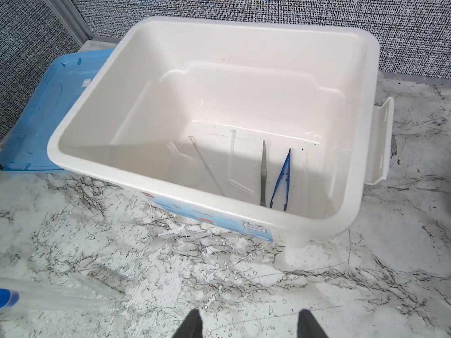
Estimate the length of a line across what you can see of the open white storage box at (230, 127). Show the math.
Physical span ≈ 35.3 cm
Opposite edges: (67, 113), (389, 141)
Span in pixels = √((389 - 67)² + (141 - 113)²) = 323 px
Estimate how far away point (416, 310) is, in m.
0.287
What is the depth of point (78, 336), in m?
0.329
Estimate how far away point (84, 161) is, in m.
0.230
